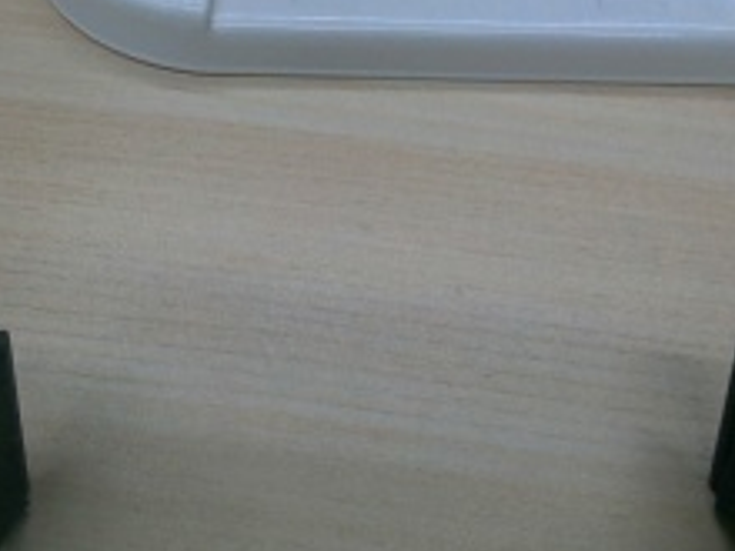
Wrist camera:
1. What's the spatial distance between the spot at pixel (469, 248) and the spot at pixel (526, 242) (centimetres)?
Around 0.9cm.
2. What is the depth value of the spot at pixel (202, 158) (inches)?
4.8in from the camera.
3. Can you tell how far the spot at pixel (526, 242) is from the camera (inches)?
4.7in from the camera.
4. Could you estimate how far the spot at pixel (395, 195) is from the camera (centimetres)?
Close to 12.1cm.
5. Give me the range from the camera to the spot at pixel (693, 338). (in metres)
0.112m.
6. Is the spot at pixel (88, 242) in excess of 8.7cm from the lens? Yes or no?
Yes
